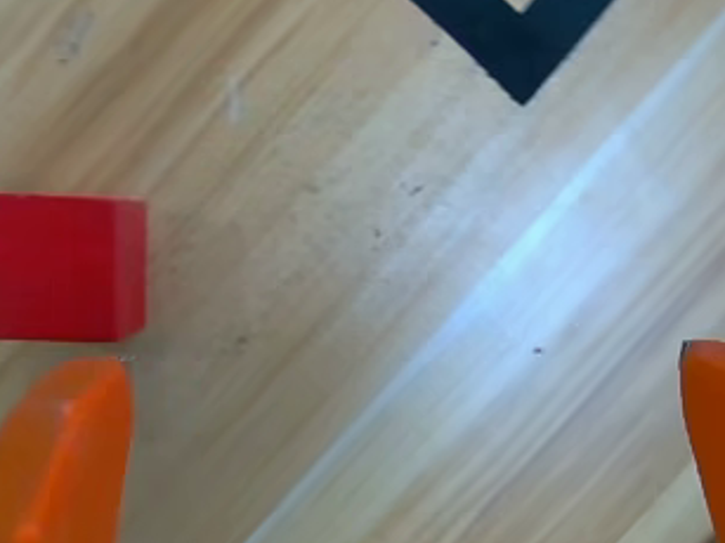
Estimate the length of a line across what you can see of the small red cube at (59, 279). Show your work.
True size ≈ 3.9 cm
Edges: (59, 197), (59, 341)
Apparent size = 341 - 197 = 144 px
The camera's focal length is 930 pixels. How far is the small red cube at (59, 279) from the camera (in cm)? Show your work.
Depth = focal length × true size / apparent size = 930 × 3.9 / 144 = 25.2 cm
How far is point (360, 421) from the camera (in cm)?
29.8
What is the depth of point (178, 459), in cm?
29.9
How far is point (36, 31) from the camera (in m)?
0.285
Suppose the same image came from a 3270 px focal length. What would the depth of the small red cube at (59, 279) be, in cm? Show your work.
Depth = focal length × true size / apparent size = 3270 × 3.9 / 144 = 88.6 cm
